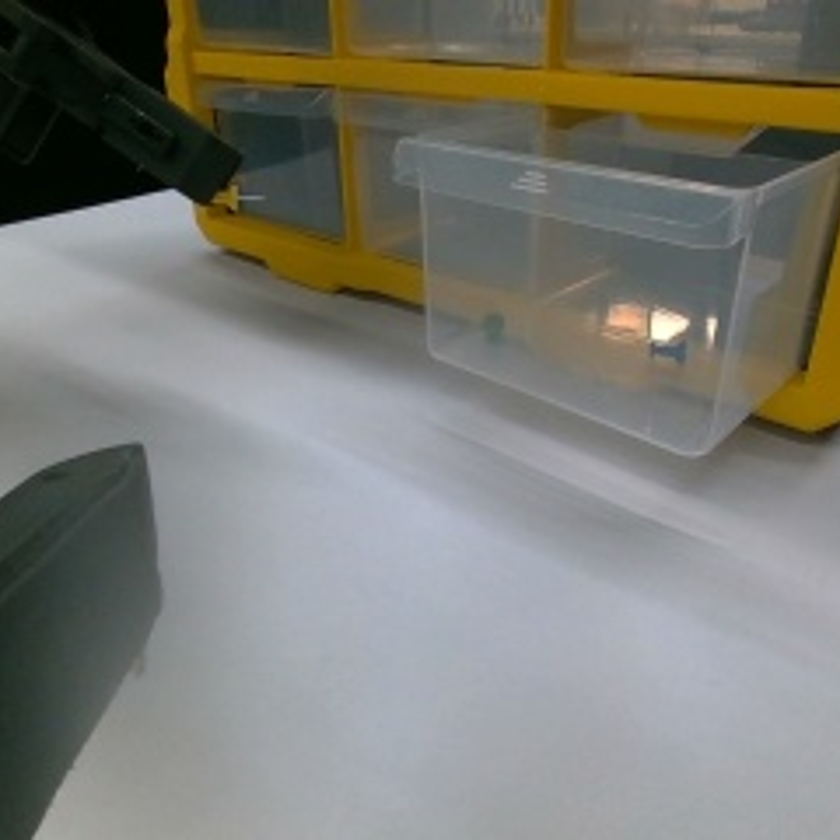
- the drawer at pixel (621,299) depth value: 22.6 cm
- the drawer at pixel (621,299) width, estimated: 12.7 cm
